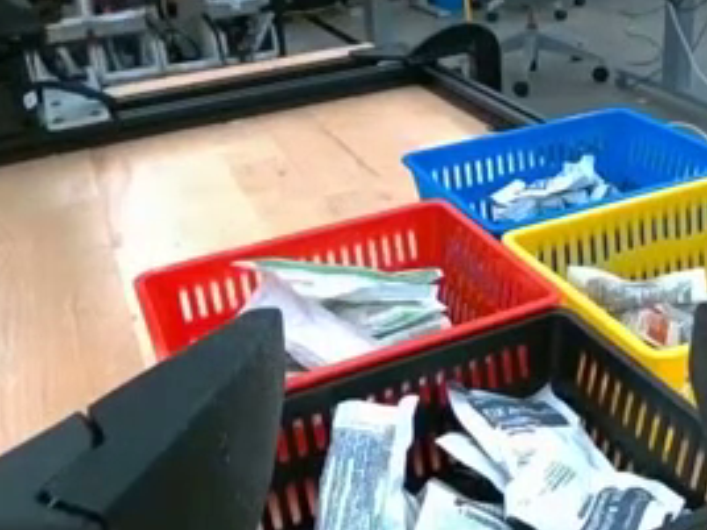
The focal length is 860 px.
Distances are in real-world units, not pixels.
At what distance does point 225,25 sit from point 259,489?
2.388 metres

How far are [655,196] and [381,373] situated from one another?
0.176m

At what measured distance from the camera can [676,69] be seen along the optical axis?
9.837ft

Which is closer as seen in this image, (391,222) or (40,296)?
(391,222)

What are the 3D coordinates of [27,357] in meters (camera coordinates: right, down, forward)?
(-0.161, 0.045, 0.439)

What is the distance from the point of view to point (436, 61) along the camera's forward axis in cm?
79.4

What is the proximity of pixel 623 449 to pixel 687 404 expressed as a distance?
0.035 meters

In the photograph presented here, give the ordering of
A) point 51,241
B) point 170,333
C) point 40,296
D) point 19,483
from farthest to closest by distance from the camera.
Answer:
point 51,241 > point 40,296 > point 170,333 > point 19,483

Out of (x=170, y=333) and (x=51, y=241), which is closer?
(x=170, y=333)

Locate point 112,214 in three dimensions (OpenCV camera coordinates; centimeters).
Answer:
(-16.3, -3.5, 59.2)

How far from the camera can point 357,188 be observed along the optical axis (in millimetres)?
592

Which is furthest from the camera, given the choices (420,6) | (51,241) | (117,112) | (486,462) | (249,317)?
(420,6)

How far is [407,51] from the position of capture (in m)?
0.803

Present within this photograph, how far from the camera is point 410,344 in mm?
314

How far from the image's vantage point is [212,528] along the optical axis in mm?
82

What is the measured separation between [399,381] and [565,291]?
0.076 metres

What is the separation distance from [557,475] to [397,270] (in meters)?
0.164

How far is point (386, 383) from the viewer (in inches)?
12.18

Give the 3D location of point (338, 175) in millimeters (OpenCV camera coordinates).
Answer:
(-10, -65, 616)

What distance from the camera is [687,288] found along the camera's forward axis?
37.0 centimetres

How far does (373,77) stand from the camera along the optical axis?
790mm

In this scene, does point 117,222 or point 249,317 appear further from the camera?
point 117,222

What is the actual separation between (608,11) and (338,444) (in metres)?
4.268
